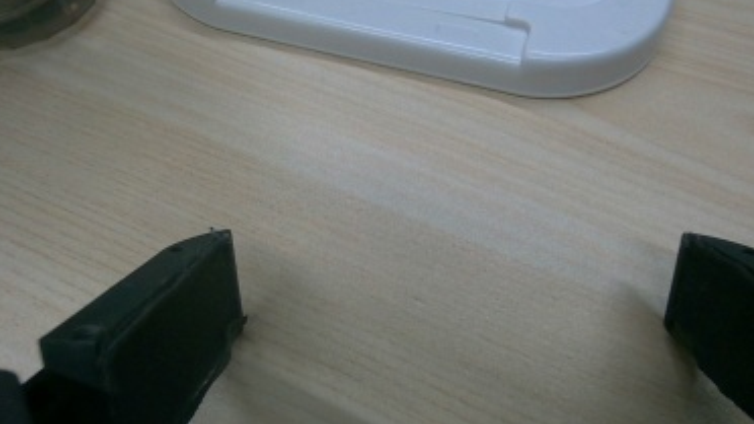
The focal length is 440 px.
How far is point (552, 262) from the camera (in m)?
0.10
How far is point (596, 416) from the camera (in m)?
0.09
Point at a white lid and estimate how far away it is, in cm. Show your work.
Position in the image: (540, 35)
Edges: (252, 35), (657, 35)
Size in the image = 657 - 252 = 405 px
True size: about 11.9 cm
Distance = focal length * true size / size in the image = 440 * 11.9 / 405 = 12.9 cm
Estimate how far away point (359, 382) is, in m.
0.09
